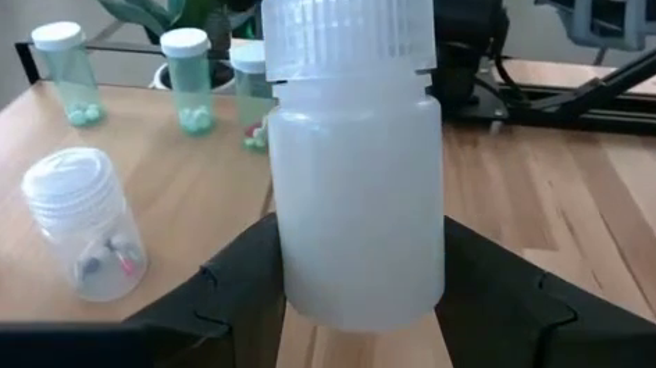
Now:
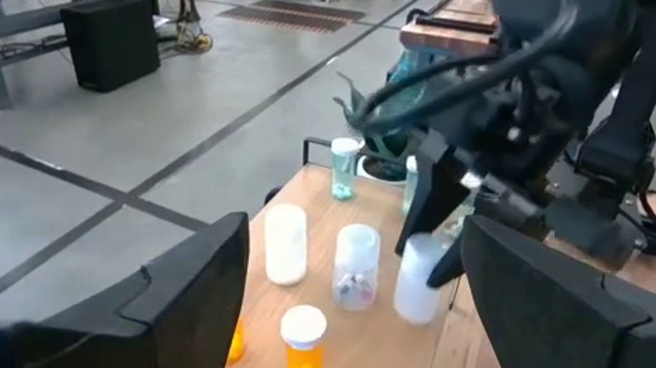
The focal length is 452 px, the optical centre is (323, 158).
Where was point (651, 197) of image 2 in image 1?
[505, 63]
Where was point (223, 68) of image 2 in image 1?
[36, 7]
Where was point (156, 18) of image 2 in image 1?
out of view
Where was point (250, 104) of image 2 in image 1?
hidden
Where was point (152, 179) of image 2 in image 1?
out of view
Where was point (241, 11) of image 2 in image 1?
out of view
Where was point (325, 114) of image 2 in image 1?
hidden
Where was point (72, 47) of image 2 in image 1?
out of view
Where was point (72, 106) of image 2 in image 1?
out of view
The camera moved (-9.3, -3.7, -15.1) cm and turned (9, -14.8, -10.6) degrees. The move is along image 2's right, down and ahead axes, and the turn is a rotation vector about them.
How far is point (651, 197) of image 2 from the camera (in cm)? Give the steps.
Same point in image 1: (505, 63)
Lens distortion: small
Corrected for the turn = (505, 63) rotated by (-9, 14.8, 10.6) degrees = (666, 178)
Shift in y = 178 - 197 = -19 px
Pixels from centre = 178 - 158 = 20 px
Depth = (focal length · move down - pixels from centre · move ahead) / shift = (452 · (-3.7) - 20 · (-15.1)) / (-19) = (-1672.4 - (-302)) / (-19) = -1370.4 / (-19) = 72.1 cm
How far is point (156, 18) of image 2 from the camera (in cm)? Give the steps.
Same point in image 1: out of view, so can't triangulate
Depth ≈ 419.9 cm
